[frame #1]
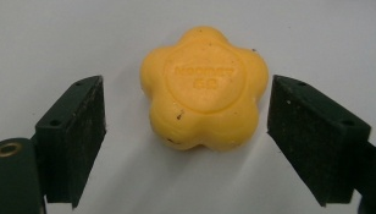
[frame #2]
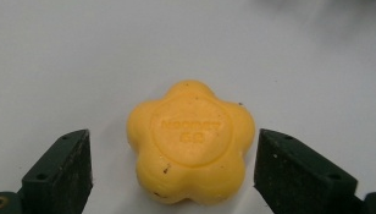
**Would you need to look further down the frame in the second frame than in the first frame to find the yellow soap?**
Yes.

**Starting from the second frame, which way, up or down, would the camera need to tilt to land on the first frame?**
Down.

